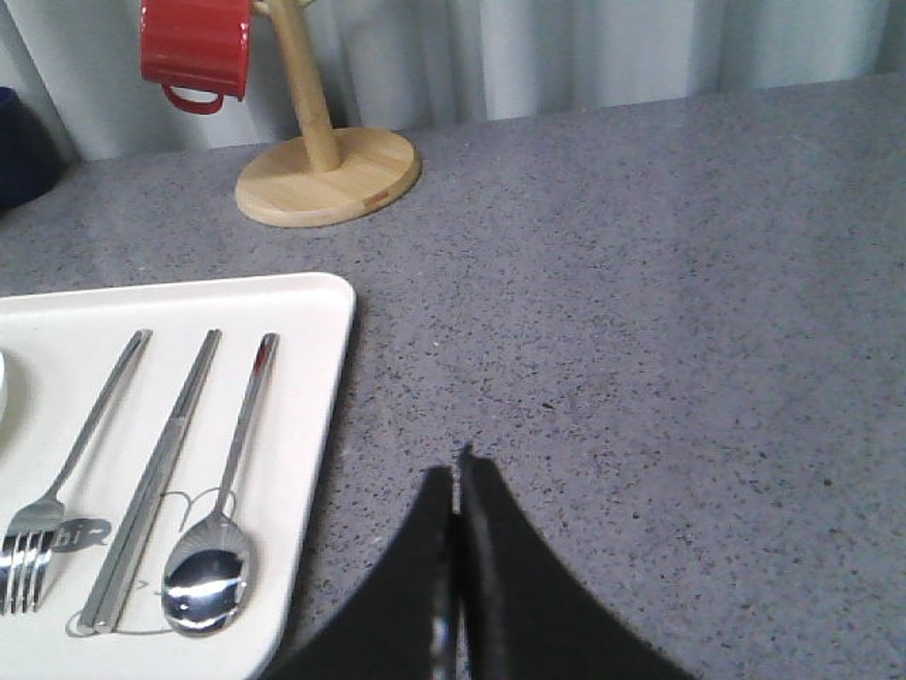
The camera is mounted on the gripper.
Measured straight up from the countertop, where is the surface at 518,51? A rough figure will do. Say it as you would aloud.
Six centimetres

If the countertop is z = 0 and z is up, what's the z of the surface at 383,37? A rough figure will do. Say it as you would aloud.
Eight centimetres

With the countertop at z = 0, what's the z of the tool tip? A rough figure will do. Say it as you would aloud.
Sixteen centimetres

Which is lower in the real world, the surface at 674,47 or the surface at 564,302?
The surface at 564,302

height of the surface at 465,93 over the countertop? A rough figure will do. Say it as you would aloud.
Two centimetres

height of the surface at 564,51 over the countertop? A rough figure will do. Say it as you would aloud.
Five centimetres

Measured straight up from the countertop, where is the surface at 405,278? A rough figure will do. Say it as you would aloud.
Zero centimetres

